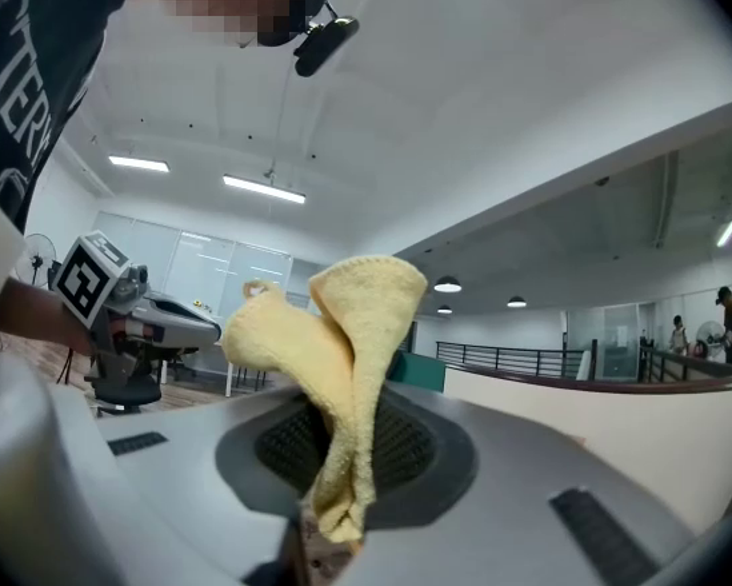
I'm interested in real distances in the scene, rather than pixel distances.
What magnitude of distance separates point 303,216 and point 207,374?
10.723 feet

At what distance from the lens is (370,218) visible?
3300 millimetres

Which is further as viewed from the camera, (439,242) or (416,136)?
(416,136)

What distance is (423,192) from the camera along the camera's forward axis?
2041 mm

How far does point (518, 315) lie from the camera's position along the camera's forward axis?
5550 mm

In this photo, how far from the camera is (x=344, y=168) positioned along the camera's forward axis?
2917 millimetres

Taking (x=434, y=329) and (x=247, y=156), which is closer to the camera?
(x=247, y=156)

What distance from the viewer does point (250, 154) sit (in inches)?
99.38

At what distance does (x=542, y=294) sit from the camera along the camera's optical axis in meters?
4.900

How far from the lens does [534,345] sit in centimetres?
495.6

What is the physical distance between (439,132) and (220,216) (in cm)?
368.0

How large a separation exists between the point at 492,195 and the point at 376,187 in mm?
2402

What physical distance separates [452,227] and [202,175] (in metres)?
4.271

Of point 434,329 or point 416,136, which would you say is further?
point 434,329

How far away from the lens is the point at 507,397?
0.951 meters

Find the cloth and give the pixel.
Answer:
[338, 378]

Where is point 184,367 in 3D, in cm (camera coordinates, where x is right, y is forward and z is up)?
(-290.1, 248.4, -127.8)

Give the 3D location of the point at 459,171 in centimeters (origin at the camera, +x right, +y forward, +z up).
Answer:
(87.6, 158.3, 110.1)
